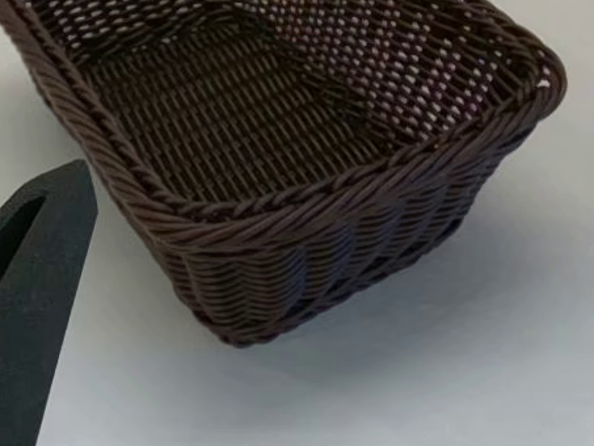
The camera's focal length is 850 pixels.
How far from pixel (467, 341) is pixel (84, 417)? I need it in centimetres. Number only.
=> 17
How far from pixel (324, 341) is pixel (576, 219)? I need it in centimetres. Number only.
=> 15
How far from pixel (338, 139) is pixel (279, 231)? I need it in centimetres. Number only.
=> 17
Say the depth of pixel (236, 308). I need it in centimetres. Number only.
=> 35
